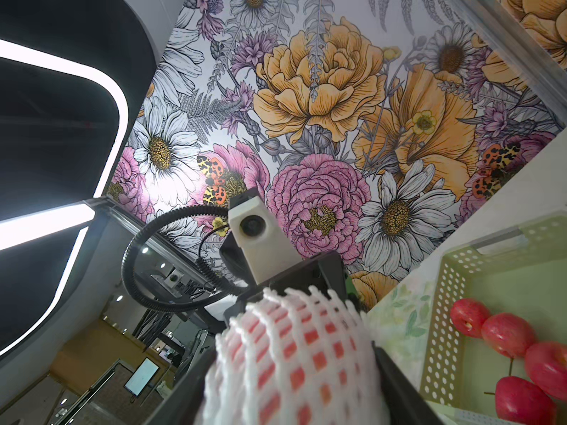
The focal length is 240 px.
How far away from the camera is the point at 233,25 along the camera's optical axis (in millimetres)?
676

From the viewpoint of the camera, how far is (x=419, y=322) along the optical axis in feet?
1.745

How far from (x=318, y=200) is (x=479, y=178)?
44.6 centimetres

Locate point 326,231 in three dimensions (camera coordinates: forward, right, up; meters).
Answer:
(0.754, 0.139, -0.058)

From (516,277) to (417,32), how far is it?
0.562 m

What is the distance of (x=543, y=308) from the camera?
344 mm

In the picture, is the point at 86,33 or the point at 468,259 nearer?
the point at 468,259

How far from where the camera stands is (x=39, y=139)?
1580 mm

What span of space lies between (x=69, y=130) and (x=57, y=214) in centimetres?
135.0

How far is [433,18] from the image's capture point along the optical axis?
0.576m

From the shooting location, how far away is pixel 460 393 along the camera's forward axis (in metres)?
0.364

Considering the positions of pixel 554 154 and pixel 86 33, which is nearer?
pixel 554 154

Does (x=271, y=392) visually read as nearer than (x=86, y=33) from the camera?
Yes

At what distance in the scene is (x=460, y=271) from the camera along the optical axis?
48.3cm

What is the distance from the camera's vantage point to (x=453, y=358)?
389mm

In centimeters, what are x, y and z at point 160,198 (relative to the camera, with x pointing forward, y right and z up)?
(84.1, -41.8, 4.3)

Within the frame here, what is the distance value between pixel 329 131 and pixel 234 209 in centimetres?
54.7
